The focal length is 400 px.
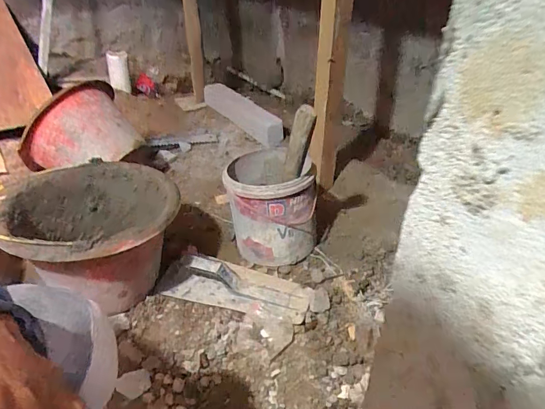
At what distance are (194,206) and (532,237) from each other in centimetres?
97.5

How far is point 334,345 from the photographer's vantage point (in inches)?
27.01

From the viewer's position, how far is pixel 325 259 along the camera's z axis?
83.5 cm

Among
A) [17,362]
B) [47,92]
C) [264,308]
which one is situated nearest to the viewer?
[17,362]

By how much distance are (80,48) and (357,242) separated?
224.8 centimetres

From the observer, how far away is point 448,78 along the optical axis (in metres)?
0.128

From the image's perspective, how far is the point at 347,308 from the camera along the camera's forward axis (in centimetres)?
74.2

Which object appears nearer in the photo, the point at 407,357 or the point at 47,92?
the point at 407,357

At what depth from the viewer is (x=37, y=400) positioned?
21.8 cm

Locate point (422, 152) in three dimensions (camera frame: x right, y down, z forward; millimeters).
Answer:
(54, -19, 146)

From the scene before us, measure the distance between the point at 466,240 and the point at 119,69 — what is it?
222.9 centimetres

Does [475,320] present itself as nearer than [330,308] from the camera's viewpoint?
Yes

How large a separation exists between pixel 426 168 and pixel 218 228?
0.885m

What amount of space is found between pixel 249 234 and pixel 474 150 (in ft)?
2.280

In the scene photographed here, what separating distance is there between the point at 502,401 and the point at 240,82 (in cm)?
267.7

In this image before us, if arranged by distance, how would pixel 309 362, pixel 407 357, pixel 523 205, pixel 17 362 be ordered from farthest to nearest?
pixel 309 362, pixel 17 362, pixel 407 357, pixel 523 205

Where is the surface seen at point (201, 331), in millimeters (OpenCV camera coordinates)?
(-124, 222, 703)

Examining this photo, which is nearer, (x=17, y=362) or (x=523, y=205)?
(x=523, y=205)

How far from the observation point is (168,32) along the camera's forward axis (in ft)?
8.168

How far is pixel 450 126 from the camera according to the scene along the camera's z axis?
133mm

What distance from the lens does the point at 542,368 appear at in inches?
5.18

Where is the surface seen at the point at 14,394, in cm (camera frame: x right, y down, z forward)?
(-13.4, 9.9, 21.0)

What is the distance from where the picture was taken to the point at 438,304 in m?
0.164
